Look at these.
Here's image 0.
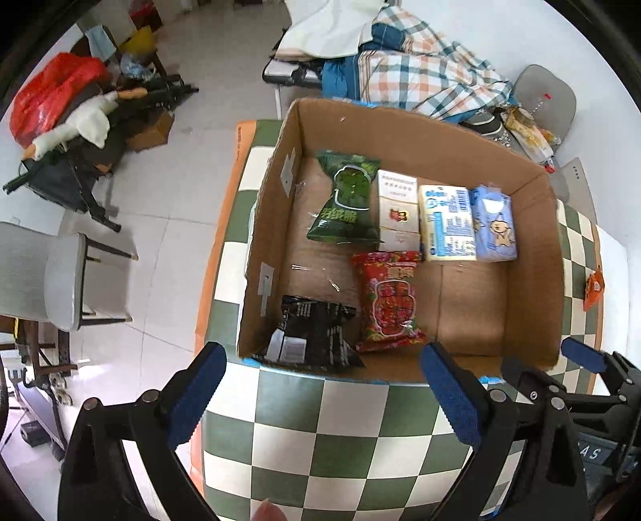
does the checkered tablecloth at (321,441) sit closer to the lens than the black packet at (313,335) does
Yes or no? no
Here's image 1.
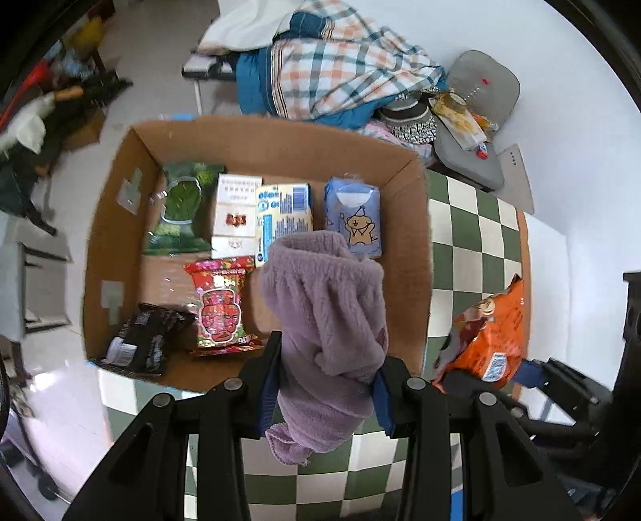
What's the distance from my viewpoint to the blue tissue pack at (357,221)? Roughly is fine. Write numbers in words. thirty centimetres
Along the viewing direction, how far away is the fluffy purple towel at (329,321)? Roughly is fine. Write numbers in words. nine centimetres
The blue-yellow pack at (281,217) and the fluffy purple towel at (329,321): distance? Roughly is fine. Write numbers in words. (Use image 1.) twenty centimetres
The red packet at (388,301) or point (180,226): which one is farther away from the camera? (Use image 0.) point (180,226)
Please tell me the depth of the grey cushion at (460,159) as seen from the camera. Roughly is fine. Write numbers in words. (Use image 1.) eighty-one centimetres
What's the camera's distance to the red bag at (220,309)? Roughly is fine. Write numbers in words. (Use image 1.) twenty-five centimetres
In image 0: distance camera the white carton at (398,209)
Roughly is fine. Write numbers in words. twenty-nine centimetres
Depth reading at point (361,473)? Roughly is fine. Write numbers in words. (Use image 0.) twenty-six centimetres
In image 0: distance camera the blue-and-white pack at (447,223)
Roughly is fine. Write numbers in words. twenty-six centimetres
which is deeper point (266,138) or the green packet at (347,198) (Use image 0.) point (266,138)
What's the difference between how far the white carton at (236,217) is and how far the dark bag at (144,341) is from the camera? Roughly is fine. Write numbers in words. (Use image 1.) nine centimetres
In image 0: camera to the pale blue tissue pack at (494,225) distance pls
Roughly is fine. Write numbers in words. twenty-eight centimetres
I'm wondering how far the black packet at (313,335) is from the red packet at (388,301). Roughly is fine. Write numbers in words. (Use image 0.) nine centimetres
